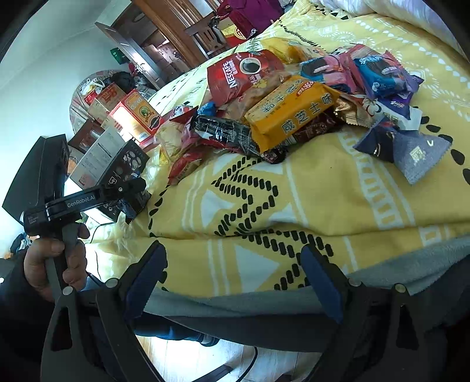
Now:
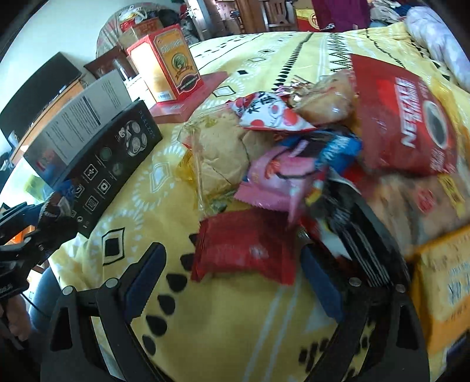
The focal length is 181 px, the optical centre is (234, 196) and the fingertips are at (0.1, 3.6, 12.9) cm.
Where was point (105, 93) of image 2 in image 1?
[109, 140]
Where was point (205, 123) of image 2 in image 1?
[162, 130]
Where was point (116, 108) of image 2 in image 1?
[118, 147]
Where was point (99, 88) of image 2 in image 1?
[105, 137]
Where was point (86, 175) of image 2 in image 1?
[110, 182]
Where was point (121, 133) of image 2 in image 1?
[124, 158]
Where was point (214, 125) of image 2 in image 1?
[166, 129]
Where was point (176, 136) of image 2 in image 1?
[156, 151]
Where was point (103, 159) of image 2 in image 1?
[118, 173]
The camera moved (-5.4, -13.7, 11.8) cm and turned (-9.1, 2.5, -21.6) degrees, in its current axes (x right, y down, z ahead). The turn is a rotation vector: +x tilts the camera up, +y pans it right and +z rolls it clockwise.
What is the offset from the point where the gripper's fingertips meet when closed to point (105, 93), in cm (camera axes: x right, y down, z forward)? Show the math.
Match in image 1: (109, 140)
Lens distortion: too large to triangulate
Depth ≈ 15.3 cm
Right of the camera ≈ -15.9 cm
Down from the camera ≈ -12.7 cm
Offset = (right, down, depth) − fingertips = (-15.9, -12.7, 15.3) − (0.1, 3.6, 12.9) = (-16.0, -16.3, 2.4) cm
Is that point where the fingertips would close? no
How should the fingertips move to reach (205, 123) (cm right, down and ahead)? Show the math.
Match in image 1: (162, 130)
Lens distortion: too large to triangulate
Depth ≈ 13.2 cm
Right of the camera ≈ -2.2 cm
Down from the camera ≈ -5.6 cm
Offset = (right, down, depth) − fingertips = (-2.2, -5.6, 13.2) − (0.1, 3.6, 12.9) = (-2.3, -9.2, 0.3) cm
Is that point where the fingertips would close? no
